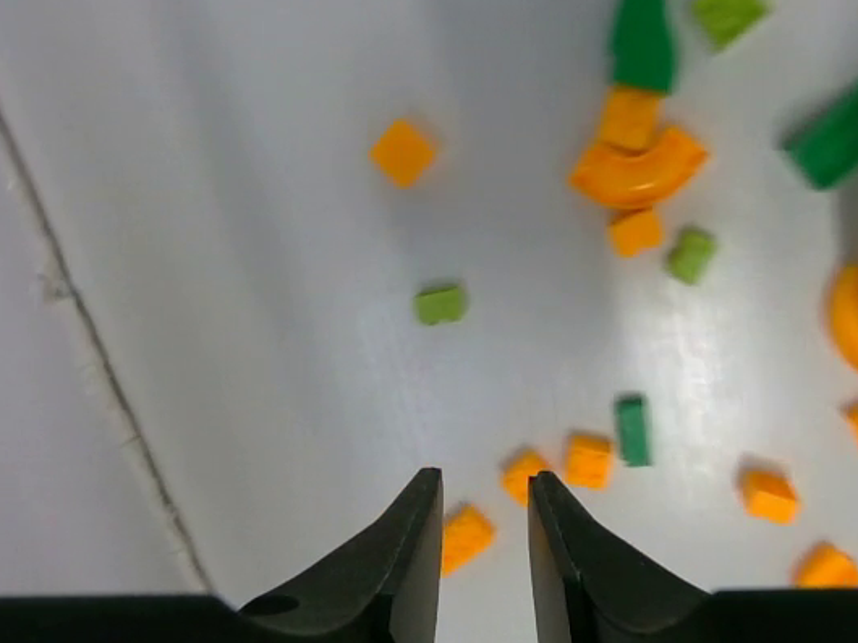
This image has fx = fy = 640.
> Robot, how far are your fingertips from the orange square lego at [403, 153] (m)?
0.119m
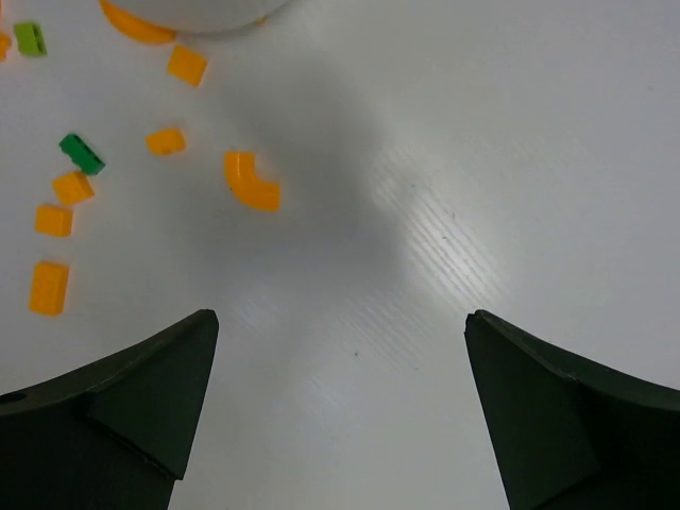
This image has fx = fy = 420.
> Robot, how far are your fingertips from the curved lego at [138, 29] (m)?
0.200m
